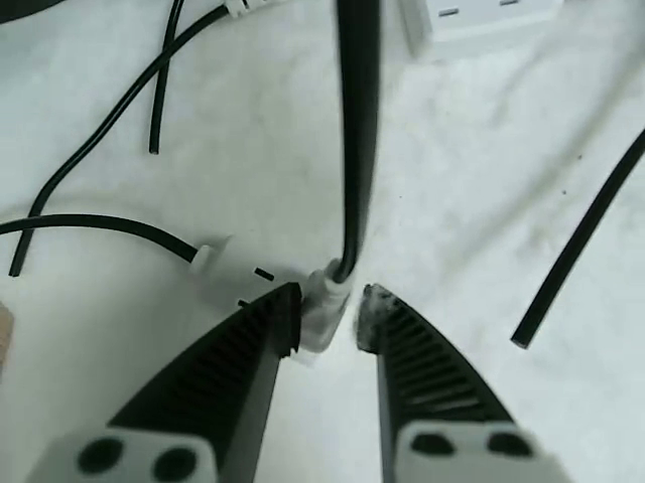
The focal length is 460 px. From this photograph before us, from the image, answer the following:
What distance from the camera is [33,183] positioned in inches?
6.65

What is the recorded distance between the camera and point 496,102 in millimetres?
176

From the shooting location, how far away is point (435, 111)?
17.5 centimetres

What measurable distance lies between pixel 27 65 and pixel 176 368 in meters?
0.144

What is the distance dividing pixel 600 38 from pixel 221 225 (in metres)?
0.164

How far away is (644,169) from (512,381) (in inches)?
3.74

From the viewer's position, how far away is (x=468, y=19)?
16.3 centimetres

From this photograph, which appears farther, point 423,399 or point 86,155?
point 86,155

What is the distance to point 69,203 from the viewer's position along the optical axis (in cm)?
16.9

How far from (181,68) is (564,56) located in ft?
0.483

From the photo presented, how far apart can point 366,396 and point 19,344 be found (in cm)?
12.6

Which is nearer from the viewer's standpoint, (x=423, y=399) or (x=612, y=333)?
(x=423, y=399)

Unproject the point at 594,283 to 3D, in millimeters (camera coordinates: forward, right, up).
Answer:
(171, 103, -18)

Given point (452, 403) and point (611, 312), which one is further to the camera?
point (611, 312)

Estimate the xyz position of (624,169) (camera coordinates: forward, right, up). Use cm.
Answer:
(17.3, 11.6, 2.5)

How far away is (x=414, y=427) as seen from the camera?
8.0 cm

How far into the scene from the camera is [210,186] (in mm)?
171

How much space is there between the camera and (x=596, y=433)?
6.54 inches

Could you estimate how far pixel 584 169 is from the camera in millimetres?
174

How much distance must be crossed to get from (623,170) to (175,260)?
0.171 metres

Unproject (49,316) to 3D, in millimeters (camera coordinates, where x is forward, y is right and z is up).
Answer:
(166, -96, -29)
